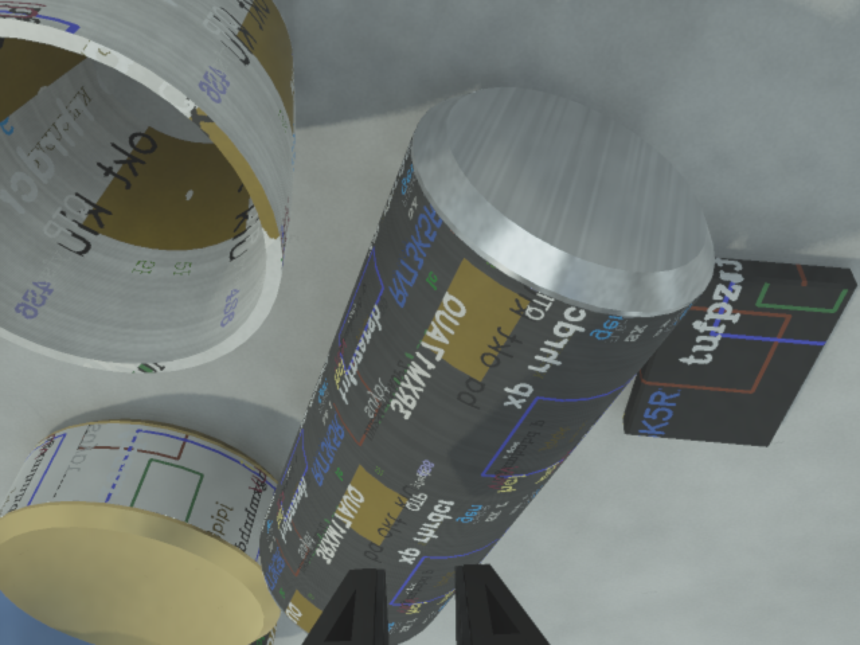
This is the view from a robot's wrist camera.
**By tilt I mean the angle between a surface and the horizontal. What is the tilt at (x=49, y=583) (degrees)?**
Approx. 0 deg

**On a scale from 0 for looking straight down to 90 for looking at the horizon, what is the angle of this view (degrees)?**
Approx. 44 deg

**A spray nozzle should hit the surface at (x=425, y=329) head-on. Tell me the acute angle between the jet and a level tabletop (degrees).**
Approx. 53 deg

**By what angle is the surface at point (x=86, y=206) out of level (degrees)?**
Approx. 79 deg

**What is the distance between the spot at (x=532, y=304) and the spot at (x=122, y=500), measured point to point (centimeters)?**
Approx. 14 cm

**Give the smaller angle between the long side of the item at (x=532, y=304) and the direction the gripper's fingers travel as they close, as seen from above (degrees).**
Approx. 70 deg

